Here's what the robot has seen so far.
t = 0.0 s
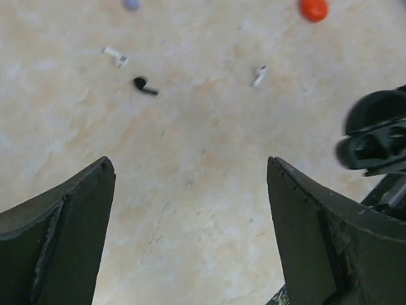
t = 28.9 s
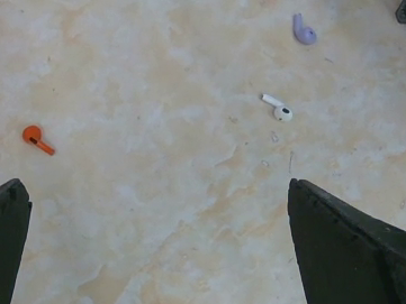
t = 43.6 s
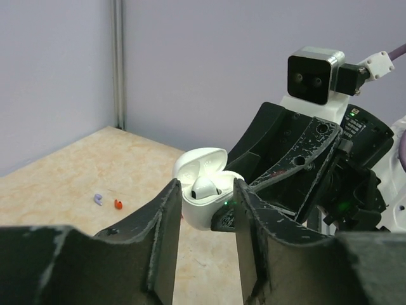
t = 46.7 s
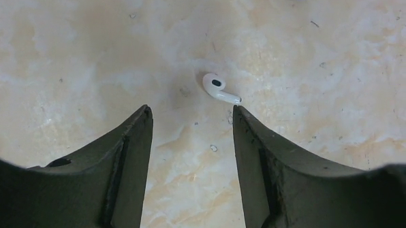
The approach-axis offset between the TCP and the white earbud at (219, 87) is 3 cm.
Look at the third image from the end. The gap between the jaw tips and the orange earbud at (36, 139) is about 25 cm.
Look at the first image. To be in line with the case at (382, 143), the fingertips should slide 11 cm to the right.
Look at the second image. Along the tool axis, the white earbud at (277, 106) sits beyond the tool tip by 19 cm.
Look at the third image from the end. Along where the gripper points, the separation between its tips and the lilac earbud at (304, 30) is 25 cm.
